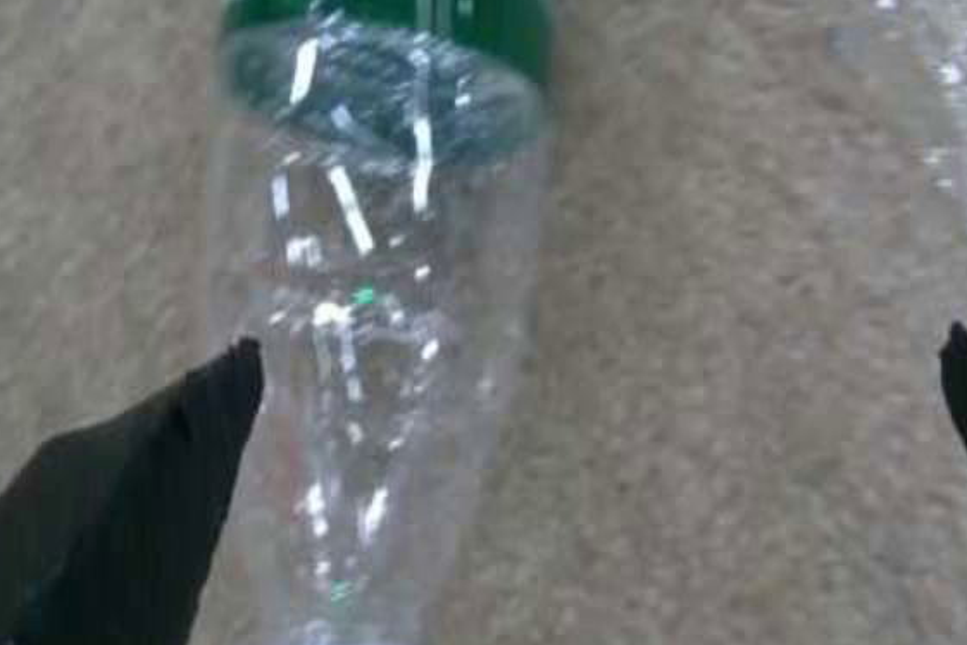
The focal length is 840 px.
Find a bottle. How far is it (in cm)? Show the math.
Position in the image: (385, 271)
Opposite edges: (209, 283), (529, 303)
Apparent size = √((529 - 209)² + (303 - 283)²) = 321 px
Physical size ≈ 5.5 cm
Depth = focal length · physical size / apparent size = 840 · 5.5 / 321 = 14.4 cm
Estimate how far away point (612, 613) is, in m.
0.172
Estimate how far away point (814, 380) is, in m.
0.174
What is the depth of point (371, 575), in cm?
14.1
